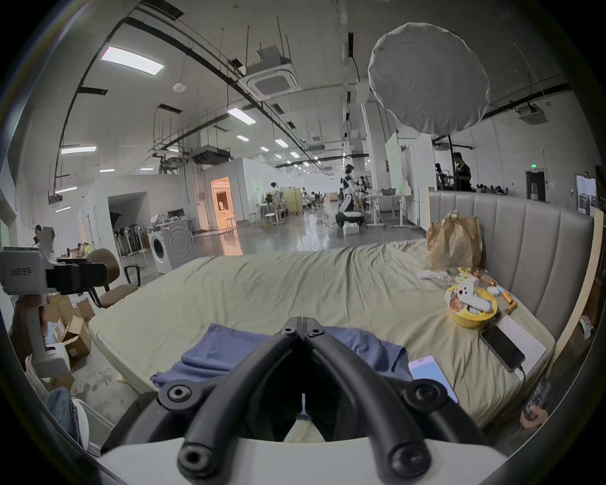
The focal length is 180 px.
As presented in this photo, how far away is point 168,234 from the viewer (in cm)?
224.6

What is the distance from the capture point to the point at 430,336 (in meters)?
0.361

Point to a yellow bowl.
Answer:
(473, 314)

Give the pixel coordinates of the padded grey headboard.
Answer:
(525,249)

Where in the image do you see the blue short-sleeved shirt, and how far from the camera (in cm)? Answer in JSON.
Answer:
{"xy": [229, 350], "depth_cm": 41.8}

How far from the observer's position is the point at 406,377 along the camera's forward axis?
0.273 m

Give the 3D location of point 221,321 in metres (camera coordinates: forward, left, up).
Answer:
(0.557, 0.294, -0.282)

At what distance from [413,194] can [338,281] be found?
3500 millimetres

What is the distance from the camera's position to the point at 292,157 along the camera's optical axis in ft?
24.139

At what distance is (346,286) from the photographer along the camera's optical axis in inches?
27.98

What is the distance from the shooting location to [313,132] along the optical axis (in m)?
7.073

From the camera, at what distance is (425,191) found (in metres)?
2.566

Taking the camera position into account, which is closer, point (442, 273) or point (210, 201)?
point (442, 273)

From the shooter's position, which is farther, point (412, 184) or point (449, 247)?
point (412, 184)

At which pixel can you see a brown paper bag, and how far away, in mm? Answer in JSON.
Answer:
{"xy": [453, 244], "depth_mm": 590}

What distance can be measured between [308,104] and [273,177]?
3.579 metres

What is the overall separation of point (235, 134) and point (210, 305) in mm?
8248

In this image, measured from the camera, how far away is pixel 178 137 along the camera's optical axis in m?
4.435

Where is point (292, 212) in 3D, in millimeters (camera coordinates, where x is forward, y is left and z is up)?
(7463, 476, 1248)

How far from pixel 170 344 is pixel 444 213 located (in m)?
1.443

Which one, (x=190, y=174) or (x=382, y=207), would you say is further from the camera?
(x=190, y=174)

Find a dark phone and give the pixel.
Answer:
(502,346)
